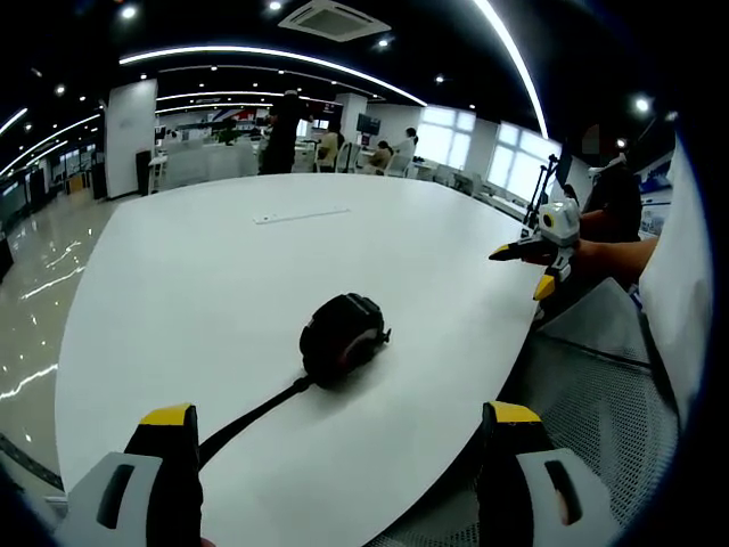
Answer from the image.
**Question:** what is distance of the spot at pixel x=178, y=343 to the camera
[centimetres]
**Answer:** 23.3 cm

**Question:** Between the spot at pixel x=497, y=187 and the spot at pixel x=513, y=313, which is at greater depth?
**Answer:** the spot at pixel x=497, y=187

**Question:** please estimate depth for the spot at pixel x=280, y=207
[centimetres]
**Answer:** 62.6 cm

**Question:** The spot at pixel x=304, y=476 and the spot at pixel x=354, y=302: which one is nearer to the camera?
**Answer:** the spot at pixel x=304, y=476

**Question:** The spot at pixel x=500, y=361 — depth? [centimetres]
**Answer:** 28.9 cm

**Question:** Roughly how far is the spot at pixel x=513, y=313 from the spot at pixel x=280, y=207 in the actual scene? [centimetres]
**Answer:** 62.5 cm

